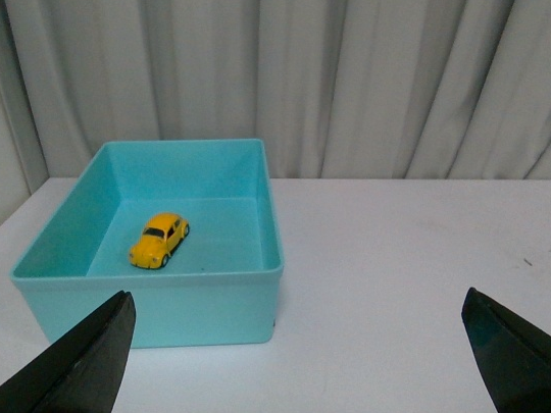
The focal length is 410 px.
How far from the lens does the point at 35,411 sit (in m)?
0.061

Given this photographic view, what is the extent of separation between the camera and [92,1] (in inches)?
20.84

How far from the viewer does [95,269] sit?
490mm

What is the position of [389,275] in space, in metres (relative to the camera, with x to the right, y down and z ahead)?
(0.139, 0.085, 0.506)

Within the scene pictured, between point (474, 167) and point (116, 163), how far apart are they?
569 mm

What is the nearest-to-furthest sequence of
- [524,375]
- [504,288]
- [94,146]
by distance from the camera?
[524,375]
[504,288]
[94,146]

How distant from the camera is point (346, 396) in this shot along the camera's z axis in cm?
36.0

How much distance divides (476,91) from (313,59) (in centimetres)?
25.6

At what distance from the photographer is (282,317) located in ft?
1.432

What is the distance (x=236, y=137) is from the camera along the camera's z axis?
63.8 centimetres

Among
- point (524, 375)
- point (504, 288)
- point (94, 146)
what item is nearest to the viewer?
point (524, 375)

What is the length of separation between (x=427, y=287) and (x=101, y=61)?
1.748 feet

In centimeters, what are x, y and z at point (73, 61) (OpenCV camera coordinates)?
(-28.8, -20.7, 56.5)

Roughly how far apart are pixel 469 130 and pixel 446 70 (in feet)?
0.364

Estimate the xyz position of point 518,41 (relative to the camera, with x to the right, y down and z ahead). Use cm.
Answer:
(33.6, -22.9, 57.7)

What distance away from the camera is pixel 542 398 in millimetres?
78

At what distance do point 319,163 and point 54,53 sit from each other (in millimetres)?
424

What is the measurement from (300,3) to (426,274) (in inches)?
15.15

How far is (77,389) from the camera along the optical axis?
7.2cm

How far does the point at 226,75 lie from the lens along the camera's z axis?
588 millimetres

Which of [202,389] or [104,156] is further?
[104,156]

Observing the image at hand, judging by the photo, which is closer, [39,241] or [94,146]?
[39,241]

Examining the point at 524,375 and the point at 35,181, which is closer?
the point at 524,375
